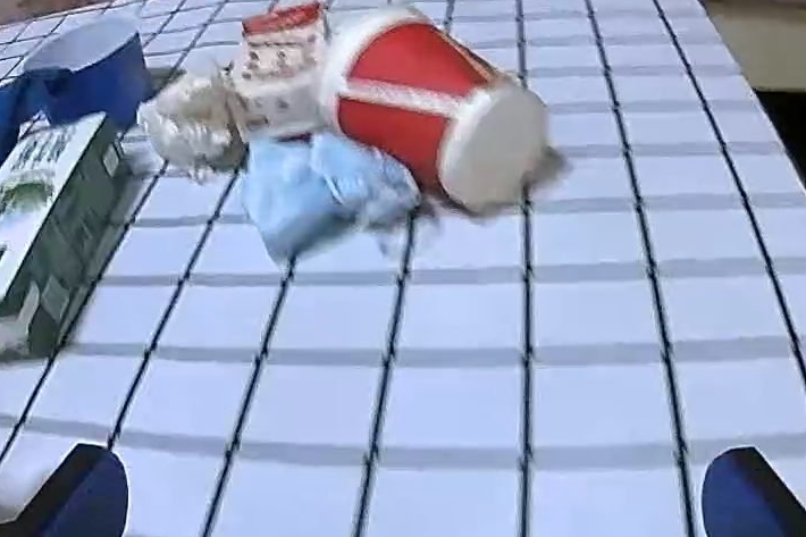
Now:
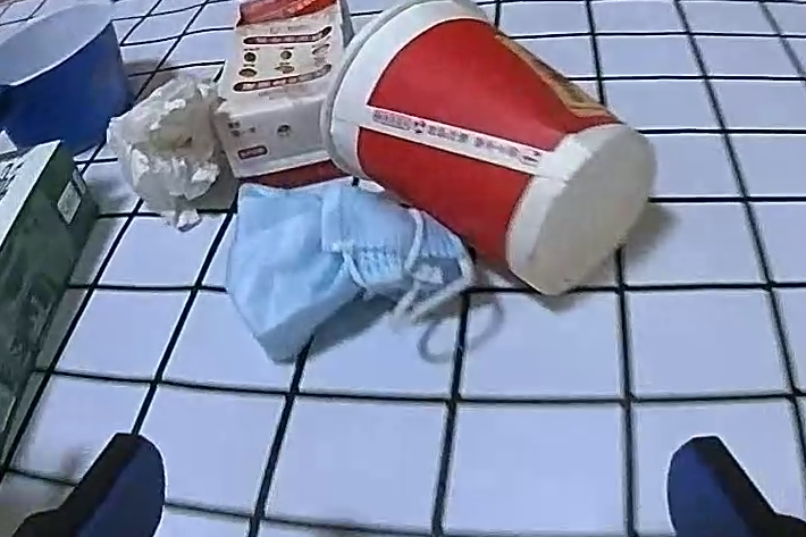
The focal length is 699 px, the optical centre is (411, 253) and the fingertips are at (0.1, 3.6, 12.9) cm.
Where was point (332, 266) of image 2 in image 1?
[318, 186]
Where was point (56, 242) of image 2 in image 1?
[102, 188]
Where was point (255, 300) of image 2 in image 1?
[262, 209]
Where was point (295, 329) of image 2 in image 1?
[290, 233]
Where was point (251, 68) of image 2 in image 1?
[255, 63]
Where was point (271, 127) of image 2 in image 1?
[273, 104]
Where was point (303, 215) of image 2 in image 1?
[297, 156]
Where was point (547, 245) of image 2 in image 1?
[467, 167]
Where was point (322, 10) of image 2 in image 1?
[309, 24]
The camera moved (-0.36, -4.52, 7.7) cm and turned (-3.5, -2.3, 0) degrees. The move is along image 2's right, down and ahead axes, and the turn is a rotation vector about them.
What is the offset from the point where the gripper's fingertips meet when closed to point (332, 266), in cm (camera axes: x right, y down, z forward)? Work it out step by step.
In image 1: (318, 186)
Lens distortion: small
Without the rotation = (318, 186) rotated by (3.5, 2.3, 0) degrees = (346, 143)
Parallax in y = 143 - 266 = -123 px
Pixels from centre = 143 - 253 = -110 px
Depth = (focal length · move down - pixels from centre · move ahead) / parallax = (699 · (-4.52) - (-110) · 7.7) / (-123) = (-3159.48 - (-847)) / (-123) = -2312.48 / (-123) = 18.8 cm
Right of the camera = (x - centre x) · depth / focal length = (332 - 411) · 18.8 / 699 = -2.1 cm
Down from the camera = (y - centre y) · depth / focal length = (266 - 253) · 18.8 / 699 = 0.3 cm
From the fingertips = (right, down, depth) - fingertips = (-2.1, 0.3, 18.8) - (0.1, 3.6, 12.9) = (-2.2, -3.3, 5.9) cm
Would closing now pinch that exact spot? no
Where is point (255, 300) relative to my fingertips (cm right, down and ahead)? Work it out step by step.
In image 1: (262, 209)
Lens distortion: small
Without the rotation = (262, 209) rotated by (3.5, 2.3, 0) degrees = (290, 166)
Parallax in y = 166 - 300 = -134 px
Pixels from centre = 166 - 253 = -87 px
Depth = (focal length · move down - pixels from centre · move ahead) / parallax = (699 · (-4.52) - (-87) · 7.7) / (-134) = (-3159.48 - (-669.9)) / (-134) = -2489.58 / (-134) = 18.6 cm
Right of the camera = (x - centre x) · depth / focal length = (255 - 411) · 18.6 / 699 = -4.2 cm
Down from the camera = (y - centre y) · depth / focal length = (300 - 253) · 18.6 / 699 = 1.3 cm
From the fingertips = (right, down, depth) - fingertips = (-4.2, 1.3, 18.6) - (0.1, 3.6, 12.9) = (-4.3, -2.3, 5.7) cm
Would closing now pinch that exact spot? no
